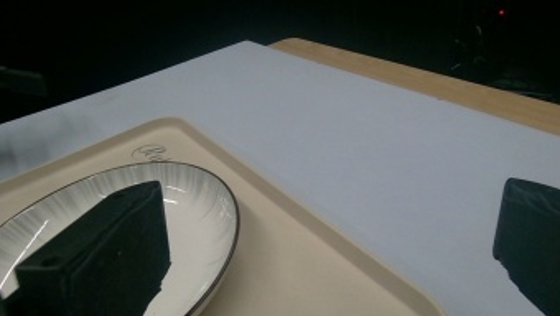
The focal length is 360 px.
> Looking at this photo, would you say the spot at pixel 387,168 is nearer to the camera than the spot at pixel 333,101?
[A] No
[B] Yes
B
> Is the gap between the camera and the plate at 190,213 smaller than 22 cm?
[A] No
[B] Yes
A
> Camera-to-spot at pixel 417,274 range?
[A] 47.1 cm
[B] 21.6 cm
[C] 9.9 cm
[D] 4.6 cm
B
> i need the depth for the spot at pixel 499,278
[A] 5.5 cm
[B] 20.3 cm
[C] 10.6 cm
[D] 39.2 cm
B
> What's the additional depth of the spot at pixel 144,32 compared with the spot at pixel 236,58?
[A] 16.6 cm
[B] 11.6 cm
A
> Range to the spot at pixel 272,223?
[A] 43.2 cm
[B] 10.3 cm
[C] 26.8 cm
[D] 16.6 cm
C
